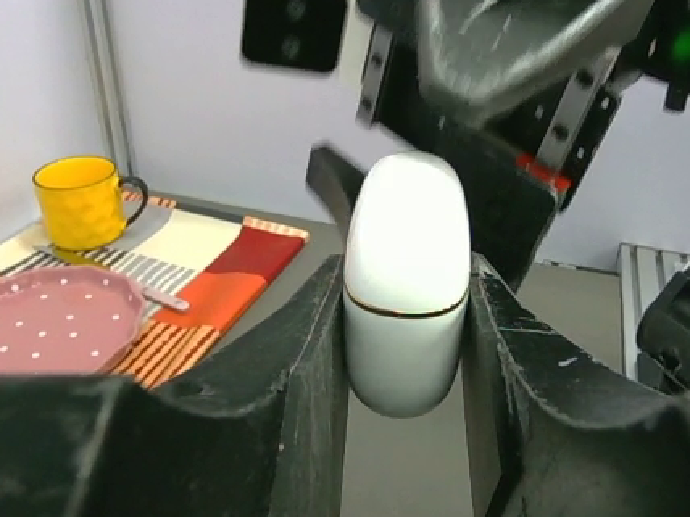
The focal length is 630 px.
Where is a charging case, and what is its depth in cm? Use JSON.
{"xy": [403, 221], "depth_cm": 11.0}
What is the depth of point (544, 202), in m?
0.208
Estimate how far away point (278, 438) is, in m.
0.062
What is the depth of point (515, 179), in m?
0.213
